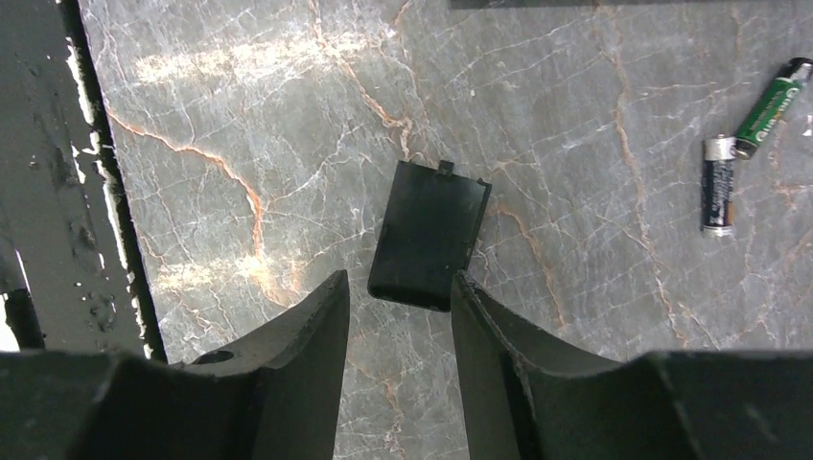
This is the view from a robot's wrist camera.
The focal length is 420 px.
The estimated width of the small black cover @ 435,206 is 36 mm.
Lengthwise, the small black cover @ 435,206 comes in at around 59 mm.
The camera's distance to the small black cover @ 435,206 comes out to 162 mm.
